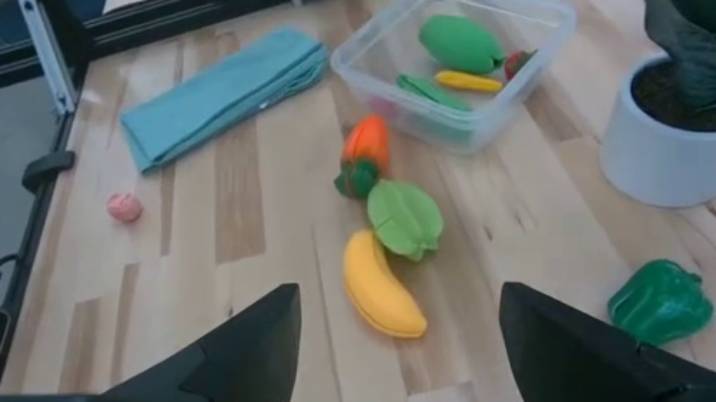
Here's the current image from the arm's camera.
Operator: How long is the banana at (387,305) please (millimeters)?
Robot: 81
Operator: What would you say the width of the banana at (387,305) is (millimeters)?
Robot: 34
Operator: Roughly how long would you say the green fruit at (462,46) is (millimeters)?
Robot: 87
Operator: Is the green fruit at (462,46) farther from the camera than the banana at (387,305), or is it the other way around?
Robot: green fruit
